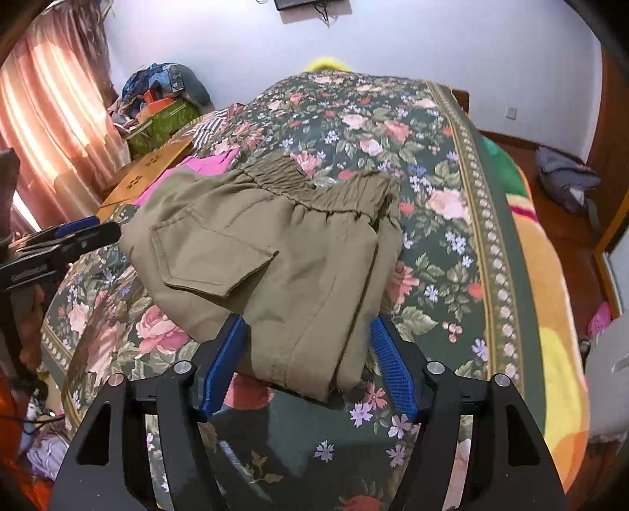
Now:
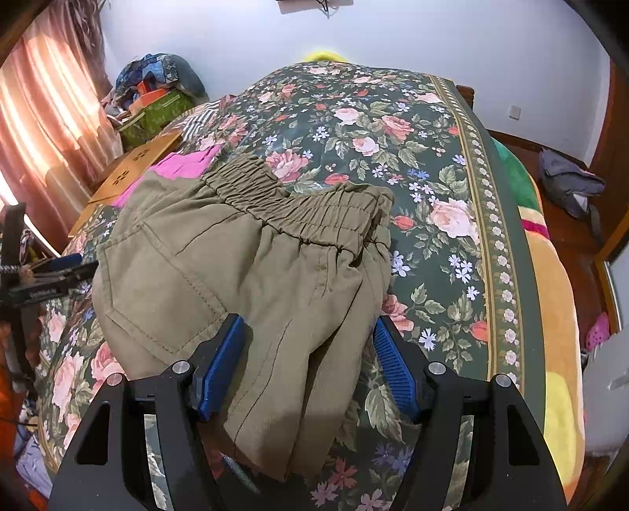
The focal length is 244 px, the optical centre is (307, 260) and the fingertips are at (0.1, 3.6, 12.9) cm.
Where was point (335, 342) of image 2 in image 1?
[364, 283]
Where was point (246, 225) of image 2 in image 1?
[282, 204]
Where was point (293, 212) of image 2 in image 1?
[320, 196]
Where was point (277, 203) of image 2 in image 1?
[306, 192]
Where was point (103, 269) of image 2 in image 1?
[156, 246]
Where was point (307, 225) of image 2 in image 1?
[332, 202]
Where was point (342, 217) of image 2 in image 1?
[360, 193]
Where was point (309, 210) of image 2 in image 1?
[334, 194]
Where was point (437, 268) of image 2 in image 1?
[436, 242]
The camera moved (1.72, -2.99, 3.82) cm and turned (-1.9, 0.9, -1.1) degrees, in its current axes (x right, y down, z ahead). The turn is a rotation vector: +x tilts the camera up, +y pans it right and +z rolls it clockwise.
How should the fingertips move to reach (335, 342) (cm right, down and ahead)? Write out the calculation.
Match in image 1: (364, 283)
Lens distortion: small
Corrected for the turn = (364, 283) rotated by (1.9, -0.9, 1.1) degrees = (359, 276)
Disparity in y = 276 - 342 = -66 px
Pixels from centre = 276 - 260 = 16 px
Depth = (focal length * move down - pixels from centre * move ahead) / disparity = (244 * (-2.99) - 16 * 3.82) / (-66) = (-729.56 - 61.12) / (-66) = -790.68 / (-66) = 12.0 cm
Right of the camera: about 1.5 cm
Down from the camera: about 4.2 cm
Offset = (right, down, depth) - fingertips = (1.5, 4.2, 12.0) - (0.1, 3.6, 12.9) = (1.4, 0.6, -0.9) cm
Between the fingers? yes
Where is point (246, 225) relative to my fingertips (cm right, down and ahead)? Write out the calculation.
Match in image 1: (282, 204)
Lens distortion: small
Corrected for the turn = (282, 204) rotated by (1.9, -0.9, 1.1) degrees = (279, 195)
Disparity in x = 279 - 246 = 33 px
Pixels from centre = 279 - 307 = -28 px
Depth = (focal length * move right - pixels from centre * move ahead) / disparity = (244 * 1.72 - (-28) * 3.82) / 33 = (419.68 - (-106.96)) / 33 = 526.64 / 33 = 16.0 cm
Right of the camera = (x - centre x) * depth / focal length = (246 - 307) * 16.0 / 244 = -4.0 cm
Down from the camera = (y - centre y) * depth / focal length = (225 - 260) * 16.0 / 244 = -2.3 cm
Offset = (right, down, depth) - fingertips = (-4.0, -2.3, 16.0) - (0.1, 3.6, 12.9) = (-4.1, -5.9, 3.1) cm
Between the fingers? no
